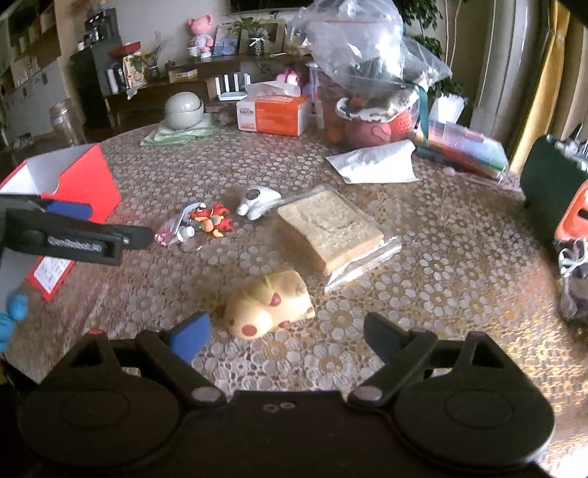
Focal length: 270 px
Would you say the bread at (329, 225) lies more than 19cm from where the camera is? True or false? true
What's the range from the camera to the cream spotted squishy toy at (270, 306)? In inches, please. 8.1in
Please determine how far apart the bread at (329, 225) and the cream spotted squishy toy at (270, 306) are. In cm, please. 12.2cm
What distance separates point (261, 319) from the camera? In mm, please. 205mm
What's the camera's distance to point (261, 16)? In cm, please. 136.0cm
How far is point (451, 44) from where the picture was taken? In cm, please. 102.2cm
